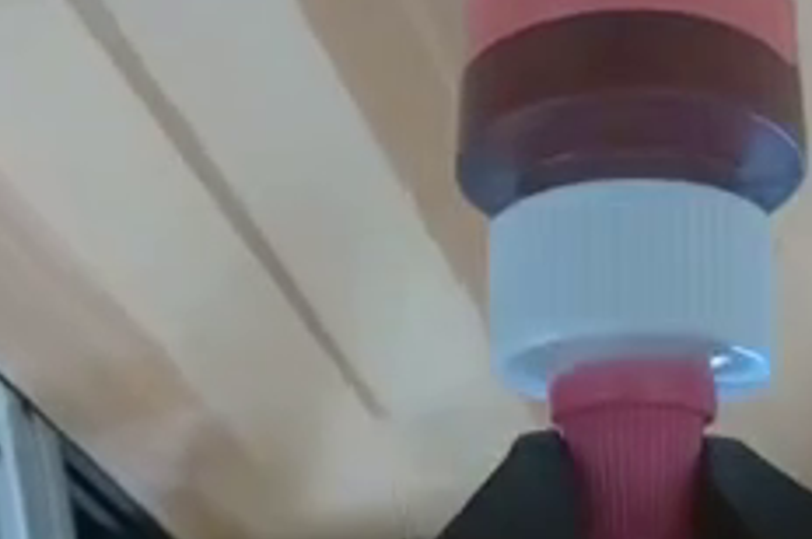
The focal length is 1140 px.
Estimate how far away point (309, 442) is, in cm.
32.0
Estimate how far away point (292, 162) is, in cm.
24.0
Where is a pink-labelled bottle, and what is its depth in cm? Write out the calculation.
Location: (631, 159)
Edge pixels: (460, 152), (803, 152)
Size in pixels = 803 − 460 = 343 px
Physical size ≈ 3.3 cm
Depth = focal length × physical size / size in pixels = 1140 × 3.3 / 343 = 11.0 cm
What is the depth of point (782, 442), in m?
0.293
